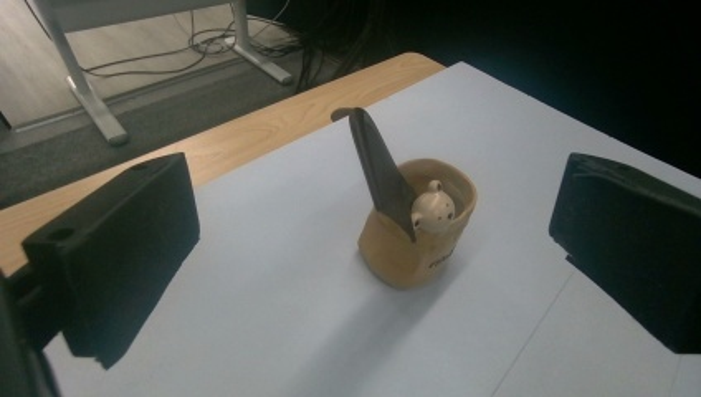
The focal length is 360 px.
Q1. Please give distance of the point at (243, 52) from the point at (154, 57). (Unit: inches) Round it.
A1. approximately 17 in

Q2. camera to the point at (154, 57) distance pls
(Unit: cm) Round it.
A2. approximately 174 cm

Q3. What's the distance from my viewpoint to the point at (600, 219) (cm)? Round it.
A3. approximately 8 cm

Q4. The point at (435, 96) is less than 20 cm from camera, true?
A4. nope

